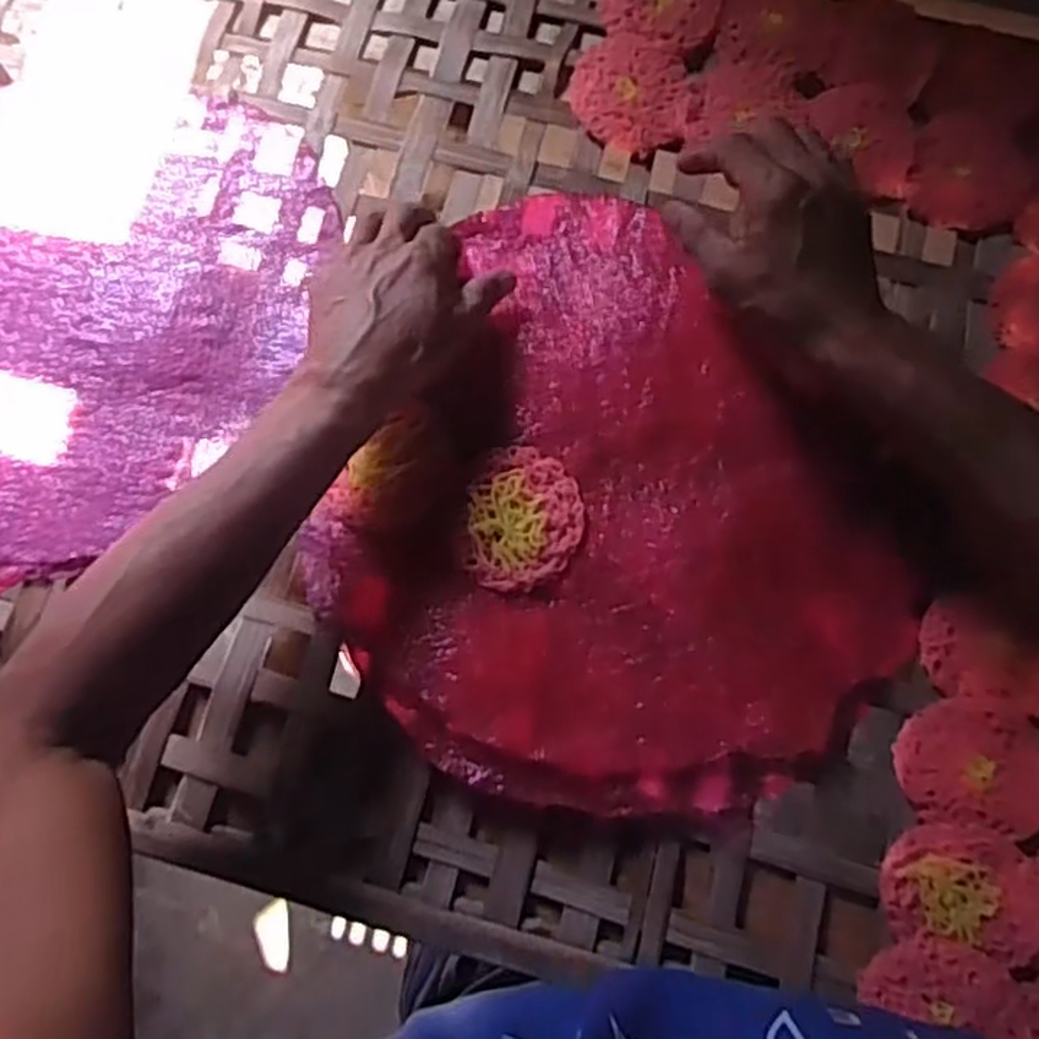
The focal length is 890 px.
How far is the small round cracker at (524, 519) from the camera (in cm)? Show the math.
Endpoints: (524, 445), (524, 593)
True span ~ 8.4 cm
Span in the image = 593 - 445 = 148 px
Distance = focal length * true span / span in the image = 890 * 8.4 / 148 = 50.5 cm
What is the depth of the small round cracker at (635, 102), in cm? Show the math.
Endpoints: (628, 33), (628, 156)
True span ~ 8.1 cm
Span in the image = 156 - 33 = 123 px
Distance = focal length * true span / span in the image = 890 * 8.1 / 123 = 58.6 cm
